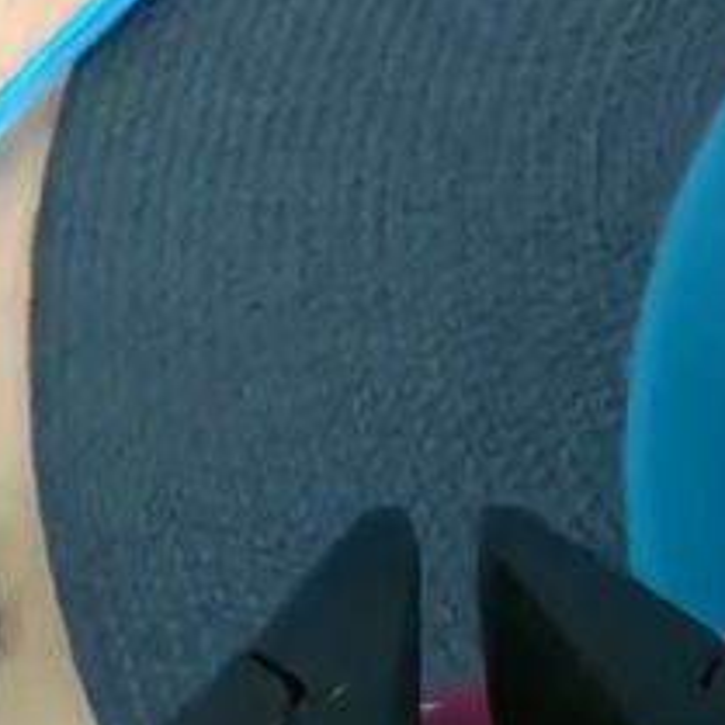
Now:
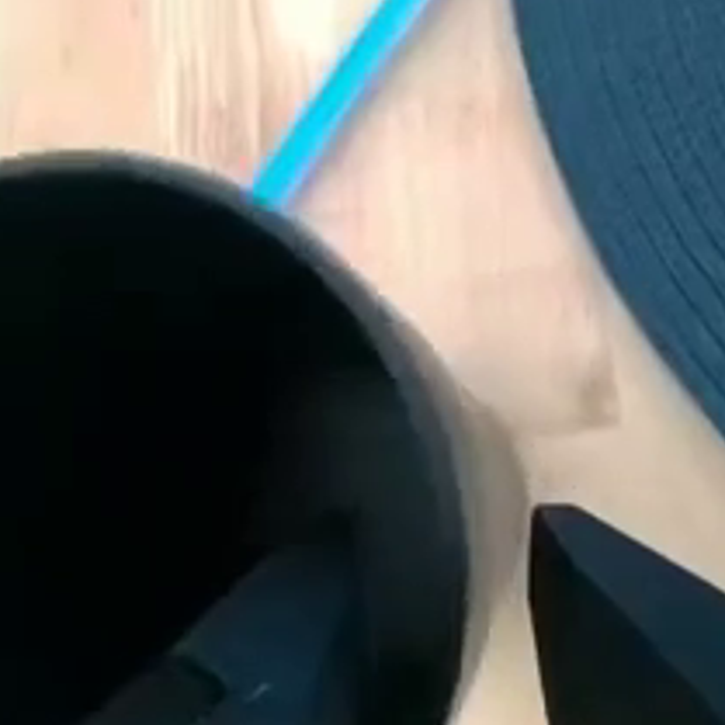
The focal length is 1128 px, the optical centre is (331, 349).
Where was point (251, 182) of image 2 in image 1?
out of view
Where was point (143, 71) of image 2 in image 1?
out of view
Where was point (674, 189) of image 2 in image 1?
[122, 434]
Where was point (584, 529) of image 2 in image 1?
on the gripper
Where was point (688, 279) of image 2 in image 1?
[107, 531]
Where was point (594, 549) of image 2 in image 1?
on the gripper
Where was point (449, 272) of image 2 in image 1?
out of view
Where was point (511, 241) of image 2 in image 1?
out of view
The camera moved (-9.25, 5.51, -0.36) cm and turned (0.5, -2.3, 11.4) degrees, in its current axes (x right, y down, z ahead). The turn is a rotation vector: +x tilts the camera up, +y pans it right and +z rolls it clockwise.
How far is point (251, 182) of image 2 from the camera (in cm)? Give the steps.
Same point in image 1: out of view, so can't triangulate
Depth by eye ≈ 25.3 cm
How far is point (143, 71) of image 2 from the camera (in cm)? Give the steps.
Same point in image 1: out of view, so can't triangulate
Depth by eye ≈ 27.0 cm
